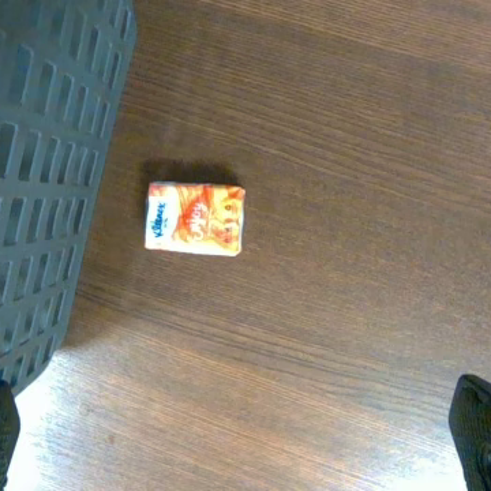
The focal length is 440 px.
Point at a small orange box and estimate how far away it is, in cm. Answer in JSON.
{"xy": [195, 210], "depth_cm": 34.2}
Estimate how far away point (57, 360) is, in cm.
39.7
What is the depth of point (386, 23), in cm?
33.9
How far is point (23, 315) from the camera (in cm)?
28.3
